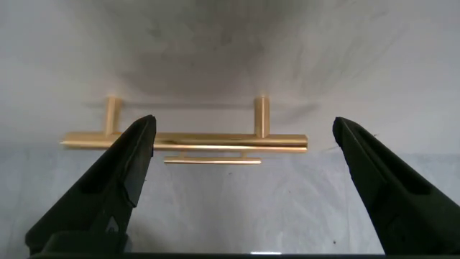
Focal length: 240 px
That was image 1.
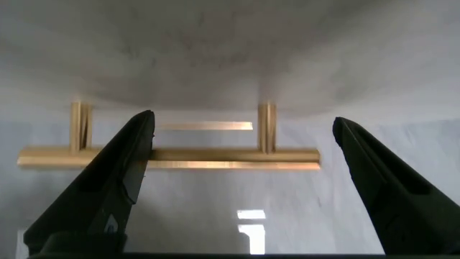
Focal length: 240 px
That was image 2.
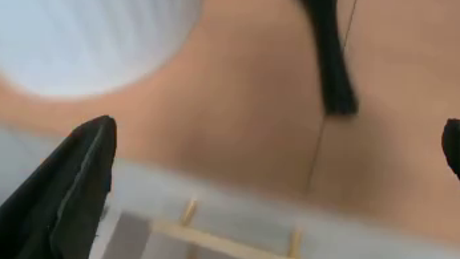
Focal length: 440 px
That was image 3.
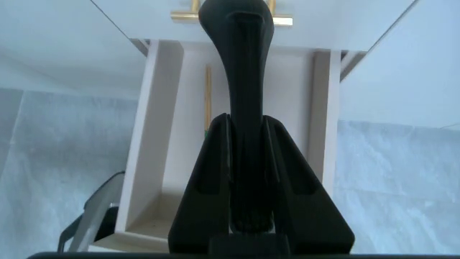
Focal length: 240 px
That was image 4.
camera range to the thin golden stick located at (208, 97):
57.4 centimetres
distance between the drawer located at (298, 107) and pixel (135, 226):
42.5 centimetres
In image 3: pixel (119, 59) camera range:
27.5 centimetres
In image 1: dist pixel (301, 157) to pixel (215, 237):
28.1 centimetres
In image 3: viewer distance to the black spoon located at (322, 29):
31.2 centimetres
